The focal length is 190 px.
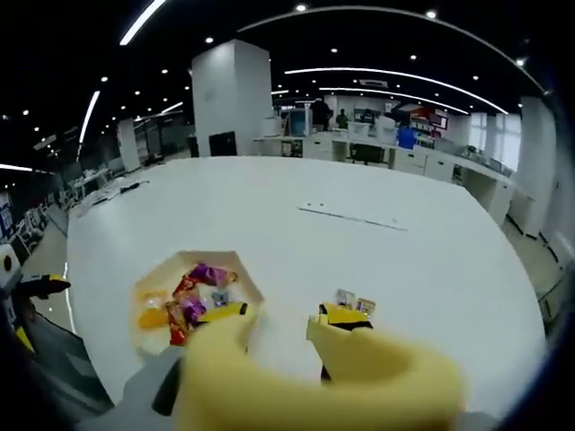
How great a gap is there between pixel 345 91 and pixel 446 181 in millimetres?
5275

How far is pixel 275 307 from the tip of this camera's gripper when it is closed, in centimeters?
13.5

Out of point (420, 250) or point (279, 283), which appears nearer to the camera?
point (279, 283)

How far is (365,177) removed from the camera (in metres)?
0.74

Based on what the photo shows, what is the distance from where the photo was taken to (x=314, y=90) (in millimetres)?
5300

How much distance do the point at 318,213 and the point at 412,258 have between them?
25.4 centimetres

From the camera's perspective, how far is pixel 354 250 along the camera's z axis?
341mm

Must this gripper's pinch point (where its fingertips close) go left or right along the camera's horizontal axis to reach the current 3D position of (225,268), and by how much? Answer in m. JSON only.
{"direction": "left", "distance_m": 0.110}

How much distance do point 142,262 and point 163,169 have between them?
1228mm

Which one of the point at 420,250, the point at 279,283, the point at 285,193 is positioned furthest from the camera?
the point at 285,193

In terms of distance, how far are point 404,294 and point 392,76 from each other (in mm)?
6187

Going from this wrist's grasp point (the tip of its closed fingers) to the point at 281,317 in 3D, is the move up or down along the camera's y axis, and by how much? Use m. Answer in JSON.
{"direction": "down", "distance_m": 0.072}

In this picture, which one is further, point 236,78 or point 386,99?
point 386,99

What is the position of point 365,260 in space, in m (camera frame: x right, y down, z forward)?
(0.143, 0.072, 0.313)

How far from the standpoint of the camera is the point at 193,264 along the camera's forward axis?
301mm

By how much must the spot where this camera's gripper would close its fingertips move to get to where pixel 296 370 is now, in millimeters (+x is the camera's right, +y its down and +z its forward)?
(2, 110, 34)

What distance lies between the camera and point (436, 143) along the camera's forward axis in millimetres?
2718

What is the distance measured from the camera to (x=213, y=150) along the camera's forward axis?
2.56 meters

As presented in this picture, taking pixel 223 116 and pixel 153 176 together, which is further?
pixel 223 116

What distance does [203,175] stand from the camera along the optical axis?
88.9 centimetres

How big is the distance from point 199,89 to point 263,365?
3574mm

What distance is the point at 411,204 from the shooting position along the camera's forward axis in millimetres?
504

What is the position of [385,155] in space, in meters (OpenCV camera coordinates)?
(1.695, -1.092, 2.734)

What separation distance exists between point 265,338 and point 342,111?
6845 mm

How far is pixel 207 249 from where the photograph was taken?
363mm

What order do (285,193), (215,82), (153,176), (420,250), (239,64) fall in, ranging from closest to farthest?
(420,250) < (285,193) < (153,176) < (239,64) < (215,82)

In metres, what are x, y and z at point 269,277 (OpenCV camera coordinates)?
(-0.024, 0.090, 0.295)
